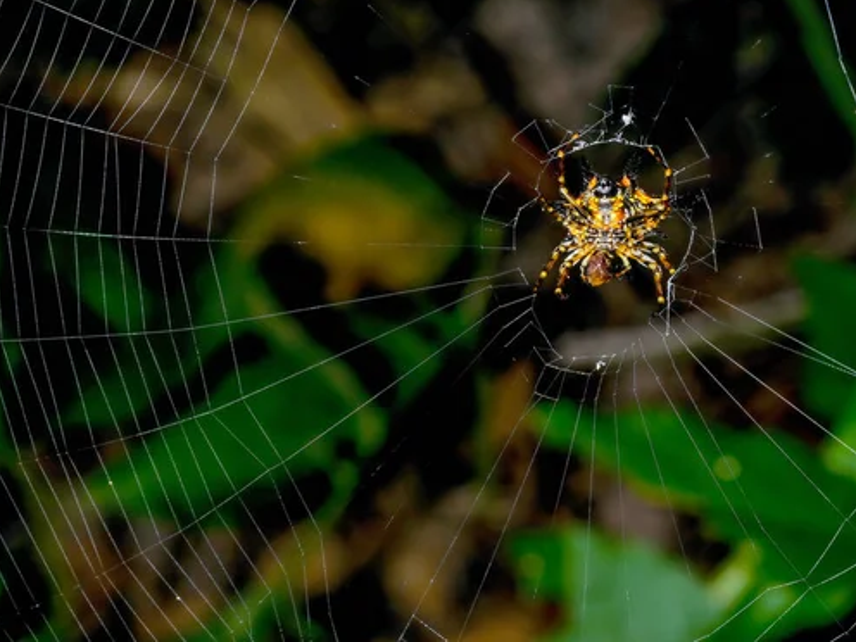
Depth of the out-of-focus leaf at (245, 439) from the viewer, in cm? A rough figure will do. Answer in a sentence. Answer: From where the picture was taken, the out-of-focus leaf at (245, 439) is about 24 cm away.
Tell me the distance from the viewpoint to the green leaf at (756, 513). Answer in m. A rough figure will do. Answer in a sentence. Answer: In this image, the depth of the green leaf at (756, 513) is roughly 0.21 m.
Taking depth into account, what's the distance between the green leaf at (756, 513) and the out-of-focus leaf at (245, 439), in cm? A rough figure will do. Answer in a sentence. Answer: The distance separating the green leaf at (756, 513) and the out-of-focus leaf at (245, 439) is roughly 9 cm.
